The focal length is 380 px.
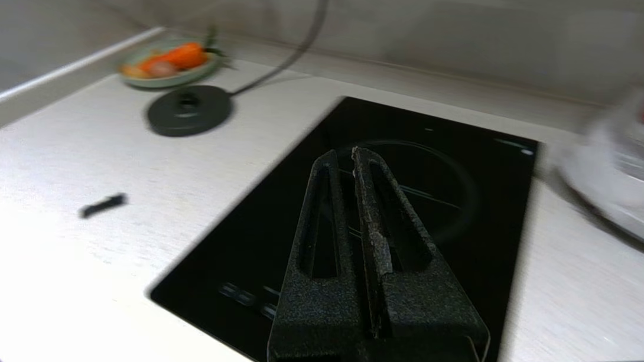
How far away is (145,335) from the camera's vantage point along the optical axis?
0.338 m

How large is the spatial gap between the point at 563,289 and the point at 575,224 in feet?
0.319

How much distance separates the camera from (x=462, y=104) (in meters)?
0.614

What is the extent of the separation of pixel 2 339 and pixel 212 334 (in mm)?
189

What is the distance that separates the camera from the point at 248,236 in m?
0.419

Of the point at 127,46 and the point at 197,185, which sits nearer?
the point at 197,185

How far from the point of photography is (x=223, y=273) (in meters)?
0.383

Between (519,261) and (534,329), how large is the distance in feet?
0.237

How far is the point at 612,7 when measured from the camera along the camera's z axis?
46.5 cm

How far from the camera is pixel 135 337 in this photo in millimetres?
336

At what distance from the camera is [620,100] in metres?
0.511

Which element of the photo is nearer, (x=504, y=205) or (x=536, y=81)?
(x=504, y=205)

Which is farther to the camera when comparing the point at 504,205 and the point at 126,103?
the point at 126,103

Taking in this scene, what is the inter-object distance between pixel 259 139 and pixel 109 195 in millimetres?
209

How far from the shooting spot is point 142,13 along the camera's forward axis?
82.2 cm

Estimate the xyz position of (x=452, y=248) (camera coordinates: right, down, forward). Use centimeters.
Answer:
(13.5, 7.0, 39.5)

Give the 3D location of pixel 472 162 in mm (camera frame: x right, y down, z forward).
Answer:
(195, -24, 495)

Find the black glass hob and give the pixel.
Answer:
(415, 158)
